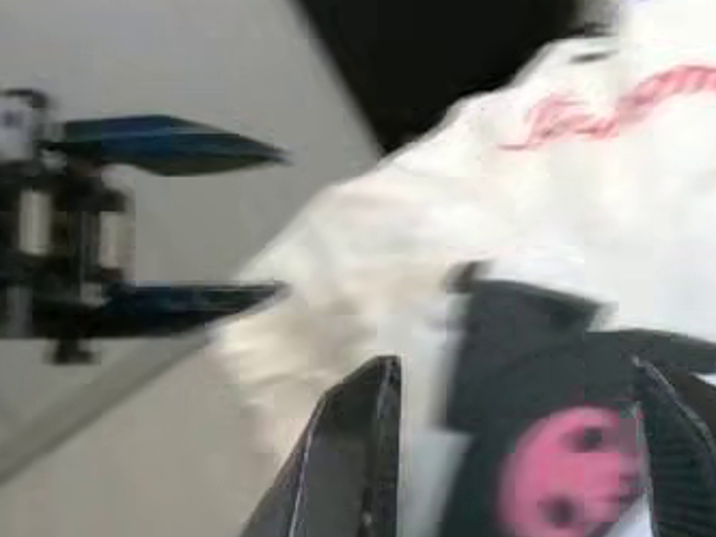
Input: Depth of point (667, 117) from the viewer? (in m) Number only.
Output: 0.364
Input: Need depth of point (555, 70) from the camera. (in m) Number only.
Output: 0.487
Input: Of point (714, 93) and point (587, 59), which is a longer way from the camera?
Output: point (587, 59)
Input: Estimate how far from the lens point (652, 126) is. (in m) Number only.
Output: 0.366
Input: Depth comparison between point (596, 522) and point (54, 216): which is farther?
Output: point (54, 216)
